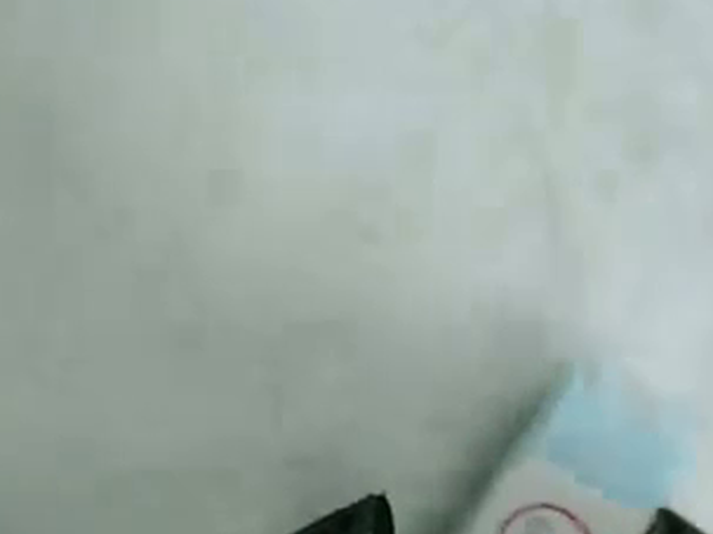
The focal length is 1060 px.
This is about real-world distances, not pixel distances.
What distance separates point (356, 208) from point (8, 386)?
=> Going straight from point (356, 208) to point (8, 386) covers 55 mm.
Between point (292, 299) and point (288, 330), what's the distance?
=> The actual distance between point (292, 299) and point (288, 330) is close to 4 mm.
What depth does the camera see point (288, 330) at?
=> In camera coordinates, point (288, 330) has a depth of 143 mm.
depth from camera for point (356, 208)
=> The camera is separated from point (356, 208) by 140 mm.
Between point (302, 212) and point (340, 403), how far is it?
=> A straight line from point (340, 403) to point (302, 212) would be 26 mm long.
camera to point (292, 299) distance pls
=> Relative to the camera, point (292, 299) sits at a depth of 143 mm.
